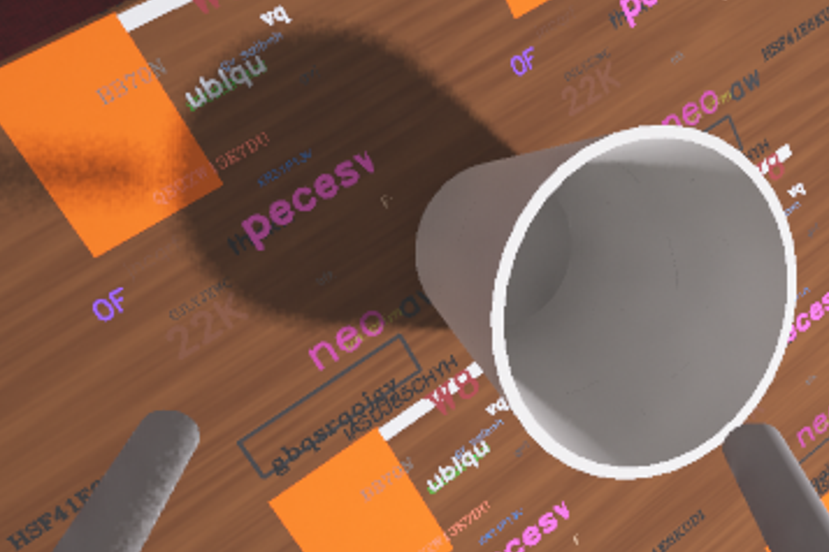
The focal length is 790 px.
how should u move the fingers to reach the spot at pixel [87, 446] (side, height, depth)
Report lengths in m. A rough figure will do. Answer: left: 0.12 metres, then down: 0.06 metres, then forward: 0.08 metres
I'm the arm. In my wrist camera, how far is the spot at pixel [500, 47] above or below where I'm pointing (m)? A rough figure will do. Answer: up: 0.05 metres
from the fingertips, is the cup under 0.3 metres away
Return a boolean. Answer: true
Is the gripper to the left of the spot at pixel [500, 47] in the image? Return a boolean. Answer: true
